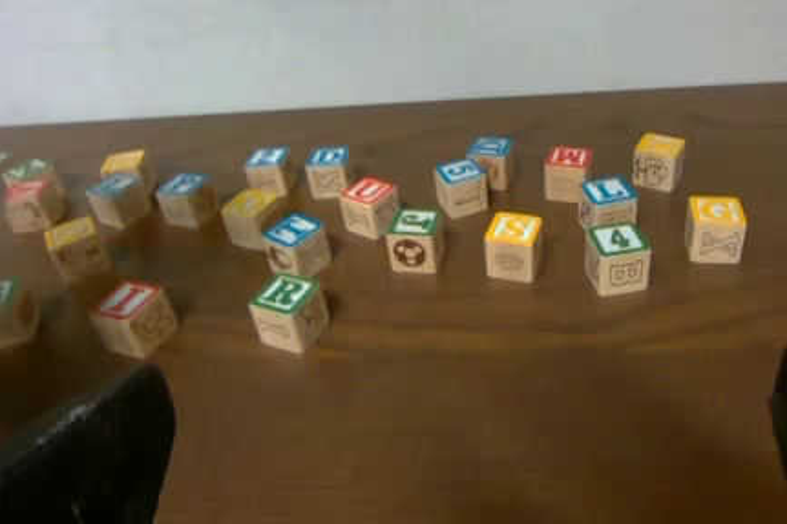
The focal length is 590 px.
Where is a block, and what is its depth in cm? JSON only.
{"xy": [289, 311], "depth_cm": 31.7}
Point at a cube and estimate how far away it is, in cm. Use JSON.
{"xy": [515, 229], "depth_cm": 36.3}
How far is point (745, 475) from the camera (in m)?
0.25
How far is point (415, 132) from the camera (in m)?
0.56
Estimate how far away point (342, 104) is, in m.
0.63
